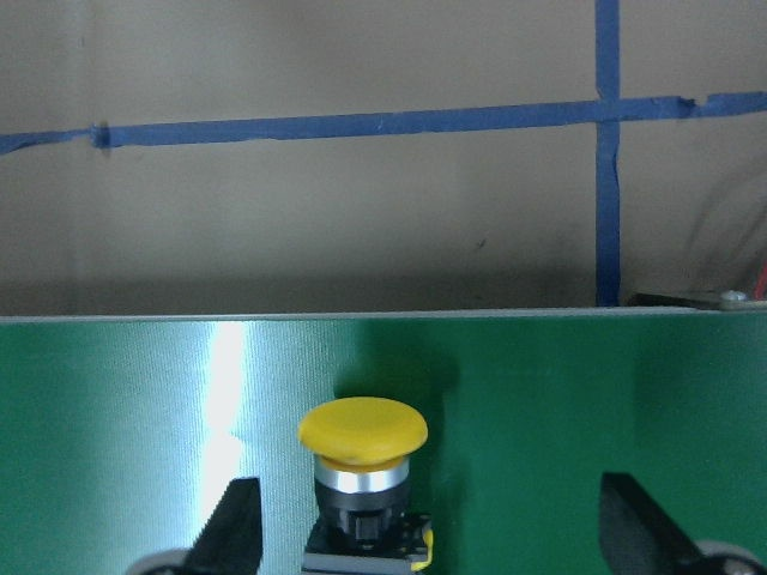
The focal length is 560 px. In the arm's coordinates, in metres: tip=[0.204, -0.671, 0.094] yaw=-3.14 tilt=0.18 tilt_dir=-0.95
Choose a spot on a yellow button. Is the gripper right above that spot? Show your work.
Yellow button: at (352, 430)
Where the gripper would land: (430, 460)
Error right in the picture ≈ -0.022 m
Error up in the picture ≈ 0.016 m
Picture right, in the arm's axes = (cos(yaw), sin(yaw)) = (cos(-3.14), sin(-3.14)) = (-1.000, -0.002)
Picture up, in the arm's axes = (-sin(yaw), cos(yaw)) = (0.002, -1.000)
Move = error right * picture right + error up * picture up = -0.022 * (-1.000, -0.002) + 0.016 * (0.002, -1.000) = (0.022, -0.016) m
Goal = tip + move = (0.204, -0.671) + (0.022, -0.016) = (0.226, -0.687) m
Distance to move = sqrt(0.022^2 + (-0.016)^2) = 0.027 m
Lined up (within 0.02 m)? 0.027 >= 0.02, so no
